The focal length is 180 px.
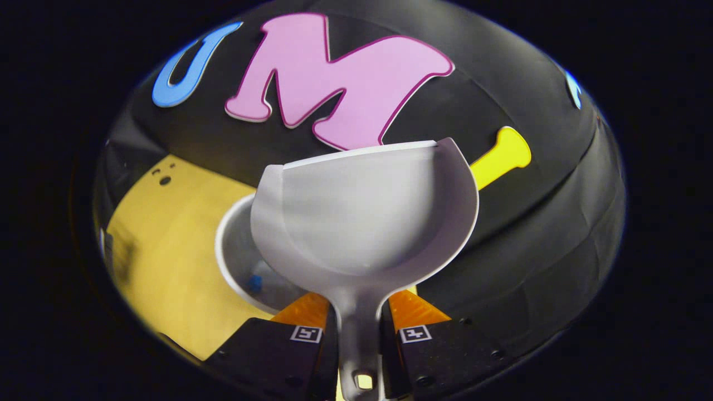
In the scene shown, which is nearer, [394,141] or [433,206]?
[433,206]

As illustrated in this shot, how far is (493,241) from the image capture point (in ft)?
1.847

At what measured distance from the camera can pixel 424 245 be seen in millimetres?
136

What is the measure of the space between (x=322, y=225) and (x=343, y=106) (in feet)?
0.739

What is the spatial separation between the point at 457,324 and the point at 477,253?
0.738 metres

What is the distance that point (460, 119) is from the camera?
24.1cm

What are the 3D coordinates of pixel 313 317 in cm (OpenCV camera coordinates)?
(-2.5, 7.2, 7.9)

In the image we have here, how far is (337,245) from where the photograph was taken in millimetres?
147

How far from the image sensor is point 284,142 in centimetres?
32.4

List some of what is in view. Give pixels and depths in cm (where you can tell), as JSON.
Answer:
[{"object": "grey dustpan", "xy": [362, 218], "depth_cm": 15.1}, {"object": "grey garbage bin", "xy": [237, 262]}, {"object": "blue scrap", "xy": [254, 283]}, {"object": "black booth wall", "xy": [502, 223]}]

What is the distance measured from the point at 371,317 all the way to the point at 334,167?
141 mm

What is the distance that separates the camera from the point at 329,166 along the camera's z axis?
0.162m

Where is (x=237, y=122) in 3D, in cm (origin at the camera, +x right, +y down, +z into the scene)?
(-25.4, -19.8, 27.2)

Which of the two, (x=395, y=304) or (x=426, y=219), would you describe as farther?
(x=426, y=219)

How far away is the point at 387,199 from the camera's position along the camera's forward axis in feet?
0.496

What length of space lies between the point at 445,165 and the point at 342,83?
0.208 m

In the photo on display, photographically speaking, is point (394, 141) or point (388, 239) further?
point (394, 141)

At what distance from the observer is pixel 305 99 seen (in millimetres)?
240
